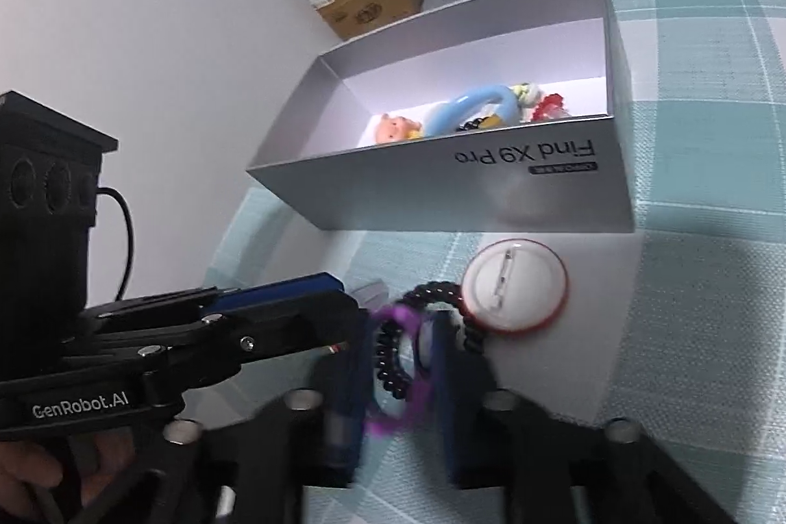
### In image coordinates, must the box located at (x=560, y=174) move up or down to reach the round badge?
Down

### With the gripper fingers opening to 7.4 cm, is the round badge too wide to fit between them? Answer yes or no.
No

